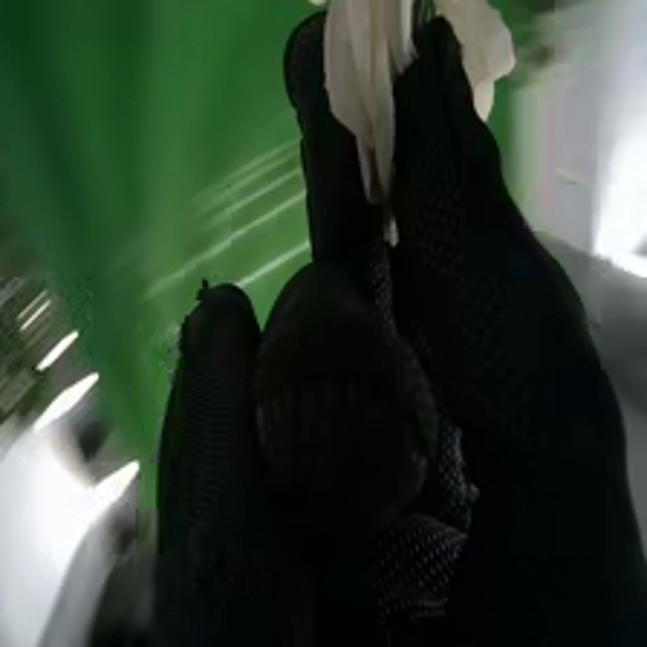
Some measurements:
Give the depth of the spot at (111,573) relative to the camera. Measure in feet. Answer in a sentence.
The z-distance from the camera to the spot at (111,573) is 9 ft.
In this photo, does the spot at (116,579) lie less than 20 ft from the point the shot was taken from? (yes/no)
yes
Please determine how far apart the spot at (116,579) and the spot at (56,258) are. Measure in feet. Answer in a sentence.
The Euclidean distance from the spot at (116,579) to the spot at (56,258) measures 7 ft.
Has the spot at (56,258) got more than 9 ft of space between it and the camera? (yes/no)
no
